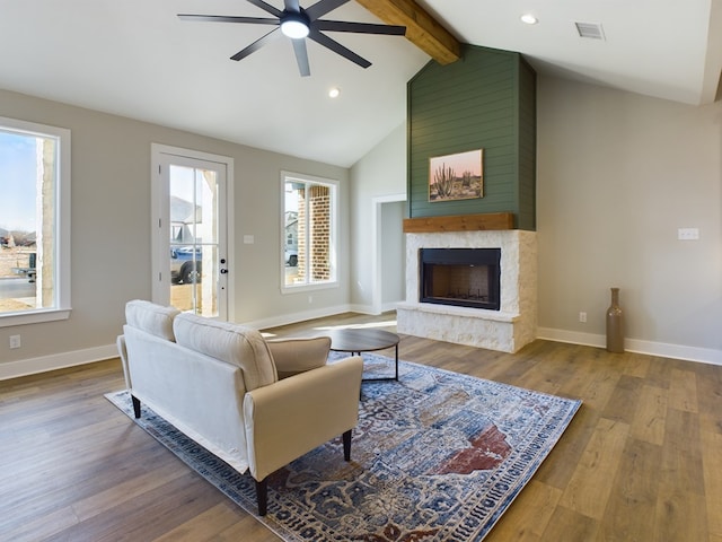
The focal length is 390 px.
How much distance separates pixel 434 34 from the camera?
4.19 meters

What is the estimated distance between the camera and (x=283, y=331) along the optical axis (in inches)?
220

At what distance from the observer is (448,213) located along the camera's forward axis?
4984 millimetres

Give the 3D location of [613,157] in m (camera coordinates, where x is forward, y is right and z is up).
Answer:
(4.46, 2.88, 1.29)

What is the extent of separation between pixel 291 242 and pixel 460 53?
363 centimetres

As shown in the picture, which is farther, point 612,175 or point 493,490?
point 612,175

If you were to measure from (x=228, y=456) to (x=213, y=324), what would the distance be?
2.11ft

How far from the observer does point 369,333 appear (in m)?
3.65

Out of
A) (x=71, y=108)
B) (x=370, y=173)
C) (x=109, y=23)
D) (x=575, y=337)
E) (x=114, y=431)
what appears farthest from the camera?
(x=370, y=173)

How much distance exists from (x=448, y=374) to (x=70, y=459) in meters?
2.88

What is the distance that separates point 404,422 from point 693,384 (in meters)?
2.67

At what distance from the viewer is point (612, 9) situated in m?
2.82

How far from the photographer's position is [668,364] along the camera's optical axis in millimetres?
3967

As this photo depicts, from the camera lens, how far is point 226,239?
5301mm

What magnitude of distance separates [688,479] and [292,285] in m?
5.17

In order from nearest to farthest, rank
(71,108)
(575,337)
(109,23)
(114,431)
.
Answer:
(114,431), (109,23), (71,108), (575,337)

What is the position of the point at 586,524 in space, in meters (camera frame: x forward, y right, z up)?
(1.71, 0.99, -1.11)

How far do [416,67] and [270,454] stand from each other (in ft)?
16.3

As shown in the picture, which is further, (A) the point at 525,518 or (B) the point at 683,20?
(B) the point at 683,20

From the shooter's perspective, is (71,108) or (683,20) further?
(71,108)

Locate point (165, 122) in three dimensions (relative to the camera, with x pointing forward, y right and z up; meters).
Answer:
(4.57, -2.29, 1.73)

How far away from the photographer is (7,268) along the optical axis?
12.1 feet

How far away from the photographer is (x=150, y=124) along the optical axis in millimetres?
4512
